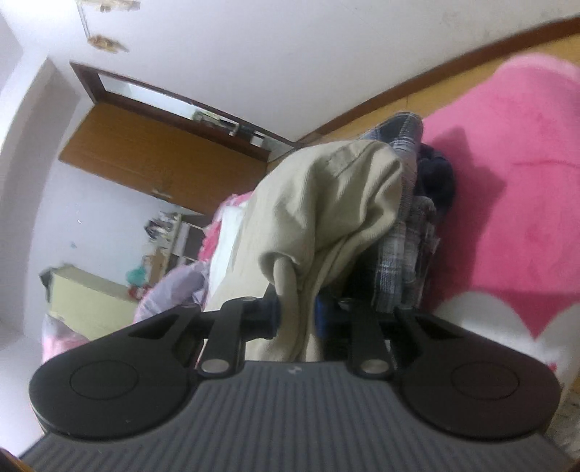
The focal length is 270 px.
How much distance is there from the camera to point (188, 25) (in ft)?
2.80

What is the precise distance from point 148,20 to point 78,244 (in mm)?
2002

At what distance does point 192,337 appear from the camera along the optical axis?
7.5cm

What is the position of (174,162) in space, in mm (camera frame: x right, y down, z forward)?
(-1003, -537, 2068)

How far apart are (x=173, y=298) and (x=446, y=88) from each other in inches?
51.23

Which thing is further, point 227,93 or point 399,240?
point 227,93

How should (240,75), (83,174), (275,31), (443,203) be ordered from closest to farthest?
(443,203)
(275,31)
(240,75)
(83,174)

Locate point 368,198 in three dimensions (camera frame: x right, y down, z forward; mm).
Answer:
(29, -11, 104)

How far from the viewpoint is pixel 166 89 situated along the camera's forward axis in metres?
1.50

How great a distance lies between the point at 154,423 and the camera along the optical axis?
3.6 centimetres

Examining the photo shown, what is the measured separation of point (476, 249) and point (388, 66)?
0.98 m

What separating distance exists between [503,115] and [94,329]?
2.52m

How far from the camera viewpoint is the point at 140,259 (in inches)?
82.61

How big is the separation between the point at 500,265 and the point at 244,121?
182.3 centimetres

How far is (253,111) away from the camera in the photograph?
5.082 ft

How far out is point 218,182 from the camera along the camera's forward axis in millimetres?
2185

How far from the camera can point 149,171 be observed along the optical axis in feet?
6.50

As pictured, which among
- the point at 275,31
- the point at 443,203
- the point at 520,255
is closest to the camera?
the point at 520,255

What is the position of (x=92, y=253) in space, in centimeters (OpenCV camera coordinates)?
(-181.2, 24.5, 193.1)

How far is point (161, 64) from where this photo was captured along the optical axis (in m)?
1.21

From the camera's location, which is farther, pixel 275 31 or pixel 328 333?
pixel 275 31

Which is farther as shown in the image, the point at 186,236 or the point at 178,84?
the point at 186,236

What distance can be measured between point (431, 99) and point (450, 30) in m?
0.33
